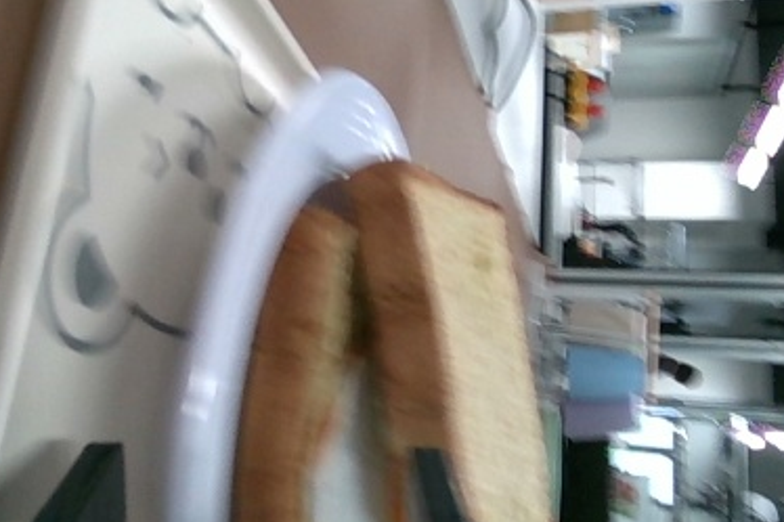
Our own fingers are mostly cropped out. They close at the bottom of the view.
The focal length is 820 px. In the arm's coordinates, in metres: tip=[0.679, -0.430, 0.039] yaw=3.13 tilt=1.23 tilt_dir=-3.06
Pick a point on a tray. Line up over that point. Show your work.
Tray: at (55, 179)
Where the gripper would land: (225, 508)
Error right in the image ≈ -0.010 m
Error up in the image ≈ 0.068 m
Image right, in the arm's axes = (cos(yaw), sin(yaw)) = (cos(3.13), sin(3.13)) = (-1.000, 0.012)
Image up, in the arm's axes = (-sin(yaw), cos(yaw)) = (-0.012, -1.000)
Move = error right × image right + error up × image up = -0.010 × (-1.000, 0.012) + 0.068 × (-0.012, -1.000) = (0.009, -0.068) m
Target = tip + move = (0.679, -0.430) + (0.009, -0.068) = (0.688, -0.498) m
Distance to move = √(0.009² + (-0.068)²) = 0.069 m
Lined up to begin with (within 0.02 m)? 0.069 ≥ 0.02, so no
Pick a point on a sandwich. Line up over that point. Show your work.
Sandwich: at (466, 321)
Where the gripper would land: (225, 508)
Error right in the image ≈ 0.073 m
Error up in the image ≈ 0.029 m
Image right, in the arm's axes = (cos(yaw), sin(yaw)) = (cos(3.13), sin(3.13)) = (-1.000, 0.012)
Image up, in the arm's axes = (-sin(yaw), cos(yaw)) = (-0.012, -1.000)
Move = error right × image right + error up × image up = 0.073 × (-1.000, 0.012) + 0.029 × (-0.012, -1.000) = (-0.073, -0.028) m
Target = tip + move = (0.679, -0.430) + (-0.073, -0.028) = (0.606, -0.458) m
Distance to move = √((-0.073)² + (-0.028)²) = 0.078 m
Lined up to begin with (within 0.02 m)? 0.078 ≥ 0.02, so no
